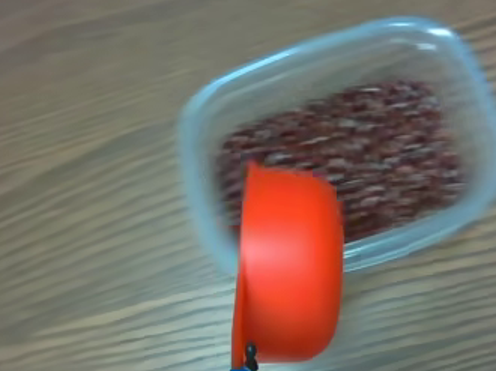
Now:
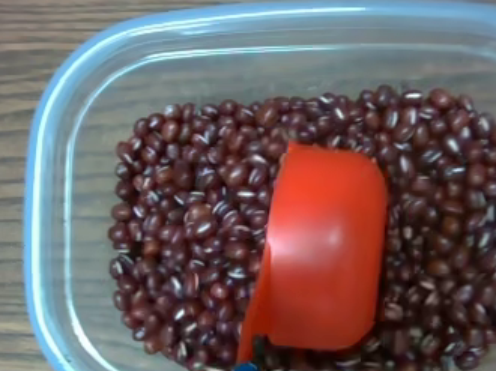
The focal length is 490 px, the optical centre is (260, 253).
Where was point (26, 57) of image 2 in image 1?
[129, 136]
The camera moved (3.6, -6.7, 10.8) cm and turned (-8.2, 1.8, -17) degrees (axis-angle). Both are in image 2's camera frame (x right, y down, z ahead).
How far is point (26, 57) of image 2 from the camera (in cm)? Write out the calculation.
Match in image 1: (129, 136)
Lens distortion: small
Corrected for the turn = (129, 136) rotated by (8.2, -1.8, 17) degrees = (159, 20)
Parallax in x = 159 − 26 = 133 px
Pixels from centre = 159 − 260 = -101 px
Depth = (focal length × move right − pixels from centre × move ahead) / parallax = (490 × 3.6 − (-101) × 10.8) / 133 = (1764 − (-1090.8)) / 133 = 2854.8 / 133 = 21.5 cm
